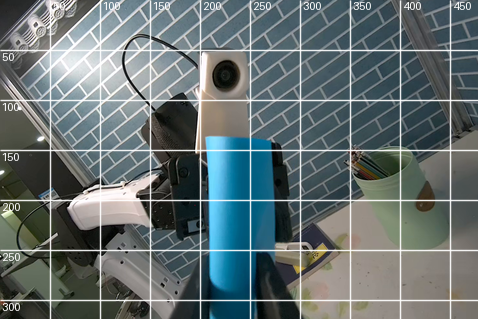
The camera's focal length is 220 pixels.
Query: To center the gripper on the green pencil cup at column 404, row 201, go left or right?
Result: right
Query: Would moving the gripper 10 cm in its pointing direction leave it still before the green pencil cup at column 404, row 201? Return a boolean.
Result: true
